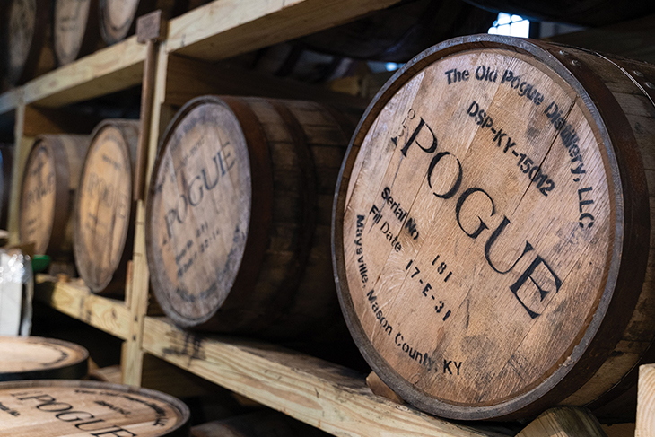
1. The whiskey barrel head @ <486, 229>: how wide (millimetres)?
586
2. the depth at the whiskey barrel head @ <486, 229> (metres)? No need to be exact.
1.49
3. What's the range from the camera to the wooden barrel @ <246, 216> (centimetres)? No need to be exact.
191
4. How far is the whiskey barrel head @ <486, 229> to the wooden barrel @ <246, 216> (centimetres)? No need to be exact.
59
